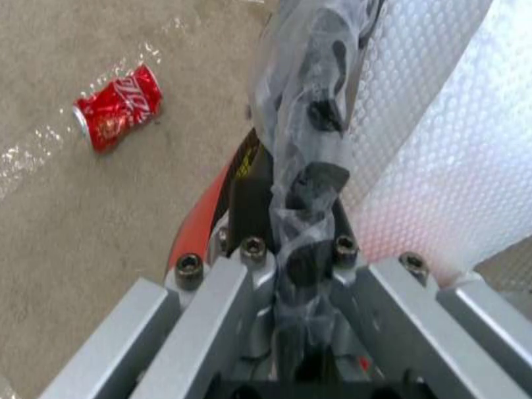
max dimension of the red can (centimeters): 11.8
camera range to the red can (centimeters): 48.7
